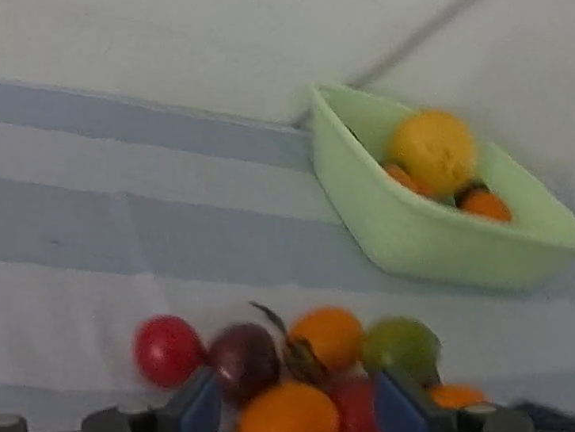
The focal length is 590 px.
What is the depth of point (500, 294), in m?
0.359
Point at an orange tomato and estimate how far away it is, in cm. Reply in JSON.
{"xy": [290, 427], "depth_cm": 17.6}
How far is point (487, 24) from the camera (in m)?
0.466
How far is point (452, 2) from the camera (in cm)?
43.7
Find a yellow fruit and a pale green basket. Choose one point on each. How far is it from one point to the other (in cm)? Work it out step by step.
Yellow fruit: at (431, 144), depth ≈ 39.5 cm
Pale green basket: at (409, 234), depth ≈ 30.3 cm
Difference in the image plane ≈ 7.0 cm
Depth difference = 39.5 − 30.3 = 9.2 cm
Total distance = √(difference in the image plane² + depth difference²) = √(7.0² + 9.2²) = 11.6 cm
